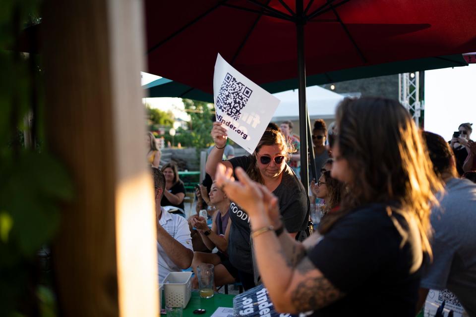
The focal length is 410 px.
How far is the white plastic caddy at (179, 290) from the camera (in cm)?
232.8
